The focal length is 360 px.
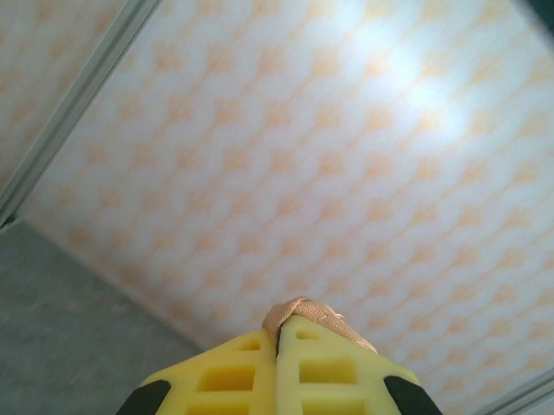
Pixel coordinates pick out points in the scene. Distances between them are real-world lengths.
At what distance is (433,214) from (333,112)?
297mm

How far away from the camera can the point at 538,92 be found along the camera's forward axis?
0.635 meters

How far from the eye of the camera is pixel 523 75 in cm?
62.5

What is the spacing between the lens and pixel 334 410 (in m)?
0.057

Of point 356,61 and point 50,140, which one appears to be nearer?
point 356,61

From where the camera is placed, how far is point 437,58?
61.9cm

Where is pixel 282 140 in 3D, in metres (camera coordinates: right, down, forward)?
(0.010, -0.129, 0.684)

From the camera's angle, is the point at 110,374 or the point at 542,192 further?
the point at 542,192

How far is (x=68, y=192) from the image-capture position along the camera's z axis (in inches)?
29.01

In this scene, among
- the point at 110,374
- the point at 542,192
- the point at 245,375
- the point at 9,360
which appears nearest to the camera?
the point at 245,375

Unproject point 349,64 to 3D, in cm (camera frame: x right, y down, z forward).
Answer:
(12.8, -25.4, 62.7)

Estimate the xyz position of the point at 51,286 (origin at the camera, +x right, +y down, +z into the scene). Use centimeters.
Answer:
(-44.2, 15.6, 68.5)

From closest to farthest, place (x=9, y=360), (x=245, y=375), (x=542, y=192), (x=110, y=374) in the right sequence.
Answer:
(x=245, y=375) < (x=9, y=360) < (x=110, y=374) < (x=542, y=192)

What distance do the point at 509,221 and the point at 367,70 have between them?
1.409ft

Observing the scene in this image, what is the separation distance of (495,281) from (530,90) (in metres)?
0.404

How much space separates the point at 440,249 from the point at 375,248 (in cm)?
14.0

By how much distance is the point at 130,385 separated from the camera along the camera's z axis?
0.659 metres

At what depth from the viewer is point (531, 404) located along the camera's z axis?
34.37 inches

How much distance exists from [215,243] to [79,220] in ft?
0.983

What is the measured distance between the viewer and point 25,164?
0.680 meters

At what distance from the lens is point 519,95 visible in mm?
638

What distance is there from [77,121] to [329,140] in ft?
1.603

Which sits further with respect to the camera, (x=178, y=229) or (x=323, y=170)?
(x=178, y=229)
